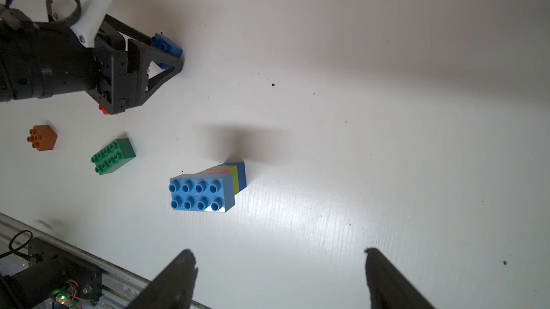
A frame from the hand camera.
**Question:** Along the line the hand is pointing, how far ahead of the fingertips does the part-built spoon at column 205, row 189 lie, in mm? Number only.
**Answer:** 104

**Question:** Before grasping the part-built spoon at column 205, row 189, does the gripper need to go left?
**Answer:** yes

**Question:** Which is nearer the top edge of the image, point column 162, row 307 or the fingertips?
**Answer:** the fingertips

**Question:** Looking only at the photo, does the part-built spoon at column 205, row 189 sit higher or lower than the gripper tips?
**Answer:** higher

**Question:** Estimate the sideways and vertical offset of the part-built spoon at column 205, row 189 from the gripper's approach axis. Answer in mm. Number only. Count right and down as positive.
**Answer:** (-70, 41)

